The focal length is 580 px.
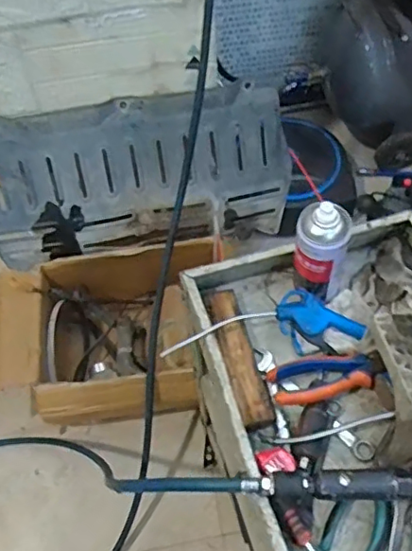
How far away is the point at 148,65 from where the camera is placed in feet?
4.103

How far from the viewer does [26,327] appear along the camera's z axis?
130.6 centimetres

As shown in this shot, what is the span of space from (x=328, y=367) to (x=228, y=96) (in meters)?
0.802

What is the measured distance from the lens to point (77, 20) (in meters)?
1.162

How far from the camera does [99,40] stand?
1198 millimetres

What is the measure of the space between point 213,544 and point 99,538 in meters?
0.249

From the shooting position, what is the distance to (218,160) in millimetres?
1408

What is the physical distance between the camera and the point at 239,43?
1.850 metres

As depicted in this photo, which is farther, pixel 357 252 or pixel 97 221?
pixel 97 221

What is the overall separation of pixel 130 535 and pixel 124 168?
0.830 m

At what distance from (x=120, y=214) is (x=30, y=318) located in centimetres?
32.8

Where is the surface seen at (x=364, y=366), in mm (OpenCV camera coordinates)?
(201, 116, 731)

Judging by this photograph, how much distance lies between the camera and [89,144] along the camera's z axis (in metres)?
1.322

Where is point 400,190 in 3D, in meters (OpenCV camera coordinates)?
(0.532, -0.232, 1.582)

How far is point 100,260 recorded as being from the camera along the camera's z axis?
4.593ft

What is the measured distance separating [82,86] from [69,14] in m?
0.160

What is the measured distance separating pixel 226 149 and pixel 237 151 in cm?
3.1

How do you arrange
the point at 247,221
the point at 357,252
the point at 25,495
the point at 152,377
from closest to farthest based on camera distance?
the point at 357,252
the point at 152,377
the point at 25,495
the point at 247,221

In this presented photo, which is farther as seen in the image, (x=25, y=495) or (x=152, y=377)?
(x=25, y=495)

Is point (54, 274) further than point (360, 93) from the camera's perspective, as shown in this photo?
No

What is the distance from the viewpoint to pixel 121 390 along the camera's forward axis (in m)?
1.245

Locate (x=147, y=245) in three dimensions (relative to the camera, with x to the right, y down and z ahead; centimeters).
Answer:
(-14.2, -7.3, 143.7)

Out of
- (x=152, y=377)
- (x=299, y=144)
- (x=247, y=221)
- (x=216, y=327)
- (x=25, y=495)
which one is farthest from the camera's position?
(x=299, y=144)
